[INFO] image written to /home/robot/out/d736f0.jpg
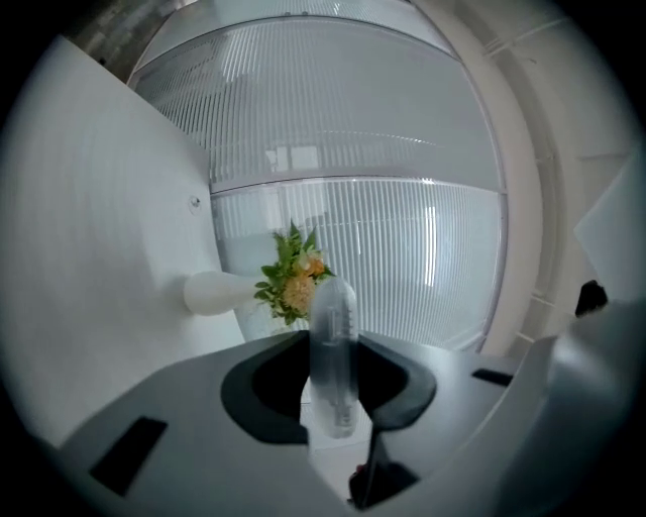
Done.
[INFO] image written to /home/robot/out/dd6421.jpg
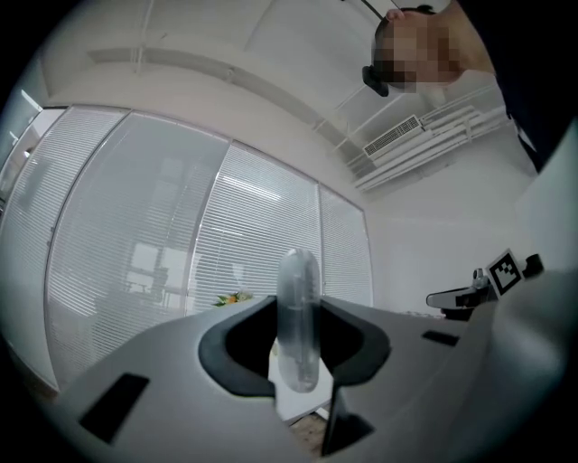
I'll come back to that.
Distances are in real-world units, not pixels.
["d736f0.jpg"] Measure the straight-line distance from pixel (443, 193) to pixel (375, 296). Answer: ~55.7 cm.
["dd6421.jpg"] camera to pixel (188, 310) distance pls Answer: ~58.0 cm.
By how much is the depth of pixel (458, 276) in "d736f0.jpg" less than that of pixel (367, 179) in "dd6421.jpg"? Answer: 125.8 cm.
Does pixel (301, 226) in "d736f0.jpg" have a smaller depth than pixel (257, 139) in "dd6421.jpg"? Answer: Yes.
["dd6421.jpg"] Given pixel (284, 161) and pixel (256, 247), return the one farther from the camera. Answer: Pixel (284, 161).
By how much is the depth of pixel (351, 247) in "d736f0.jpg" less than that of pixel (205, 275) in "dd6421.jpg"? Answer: 17.6 cm.
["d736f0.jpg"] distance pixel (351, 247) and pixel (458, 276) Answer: ~69.6 cm.
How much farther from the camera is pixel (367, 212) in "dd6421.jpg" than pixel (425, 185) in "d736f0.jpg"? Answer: 153.6 cm.
